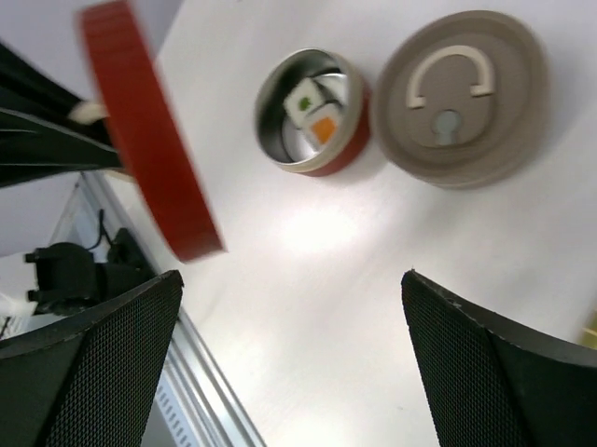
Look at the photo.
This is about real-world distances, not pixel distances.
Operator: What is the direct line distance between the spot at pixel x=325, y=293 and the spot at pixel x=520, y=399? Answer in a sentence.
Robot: The spot at pixel x=325, y=293 and the spot at pixel x=520, y=399 sit about 29.6 centimeters from each other.
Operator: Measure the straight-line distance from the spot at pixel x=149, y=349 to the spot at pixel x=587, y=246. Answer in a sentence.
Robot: A string stretched from the spot at pixel x=149, y=349 to the spot at pixel x=587, y=246 would measure 27.7 centimeters.
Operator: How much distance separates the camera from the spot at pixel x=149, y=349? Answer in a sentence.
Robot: From the lens, the spot at pixel x=149, y=349 is about 11.8 centimeters away.
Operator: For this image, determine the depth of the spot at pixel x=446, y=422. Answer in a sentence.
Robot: The estimated depth of the spot at pixel x=446, y=422 from the camera is 10.8 centimeters.
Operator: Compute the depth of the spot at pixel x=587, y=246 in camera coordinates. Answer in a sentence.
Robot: The spot at pixel x=587, y=246 appears at a camera distance of 24.5 centimeters.
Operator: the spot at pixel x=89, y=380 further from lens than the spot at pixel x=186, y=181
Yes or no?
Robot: no
